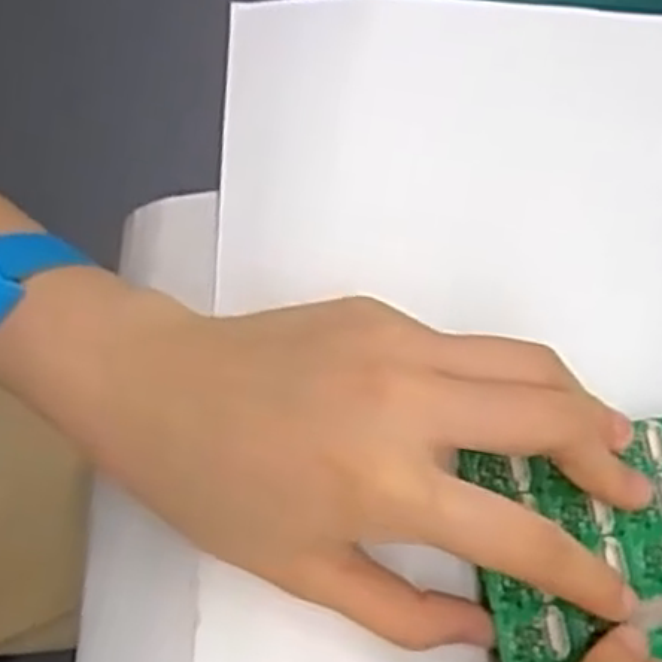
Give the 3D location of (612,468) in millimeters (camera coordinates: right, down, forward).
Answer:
(77, 39, 281)

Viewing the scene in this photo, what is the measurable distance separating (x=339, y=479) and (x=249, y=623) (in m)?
0.063

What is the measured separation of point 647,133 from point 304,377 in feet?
0.565

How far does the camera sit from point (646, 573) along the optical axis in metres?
0.293

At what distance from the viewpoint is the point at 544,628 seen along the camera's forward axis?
0.282 meters

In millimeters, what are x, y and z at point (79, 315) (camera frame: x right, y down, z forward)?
(-73, -4, 291)

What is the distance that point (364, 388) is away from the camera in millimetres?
259

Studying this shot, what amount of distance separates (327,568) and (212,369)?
0.205 ft

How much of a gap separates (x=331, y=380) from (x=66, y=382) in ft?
0.252

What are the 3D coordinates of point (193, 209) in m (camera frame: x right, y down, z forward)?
(-0.048, -0.042, 0.355)

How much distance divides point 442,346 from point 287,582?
3.09 inches

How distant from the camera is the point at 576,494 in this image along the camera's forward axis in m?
0.296

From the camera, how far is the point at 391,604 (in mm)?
277

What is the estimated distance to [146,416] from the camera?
0.885 feet

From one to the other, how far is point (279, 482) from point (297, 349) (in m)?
0.036

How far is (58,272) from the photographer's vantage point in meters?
0.300

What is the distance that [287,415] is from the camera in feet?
0.847

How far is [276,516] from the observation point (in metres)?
0.264
